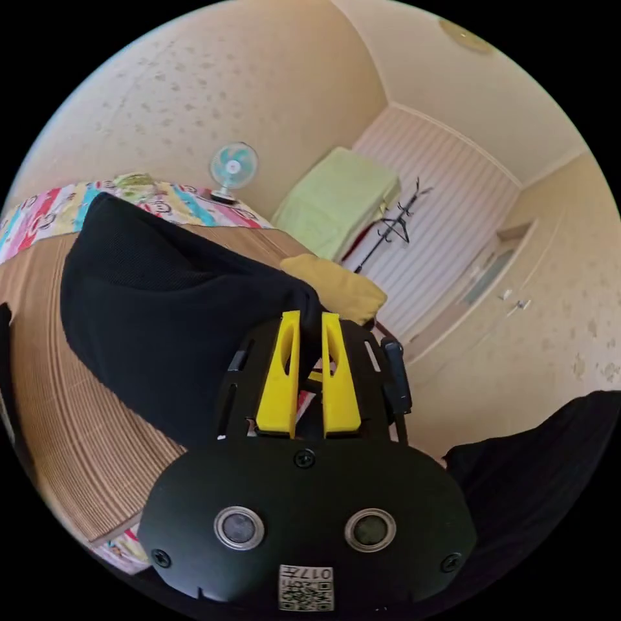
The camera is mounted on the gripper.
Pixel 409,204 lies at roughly 173 cm from the camera.
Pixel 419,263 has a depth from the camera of 205 cm.
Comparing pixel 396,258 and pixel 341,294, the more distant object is pixel 396,258.
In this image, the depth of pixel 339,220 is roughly 184 cm.
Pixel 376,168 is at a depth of 163 cm.
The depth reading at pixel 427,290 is 213 cm.
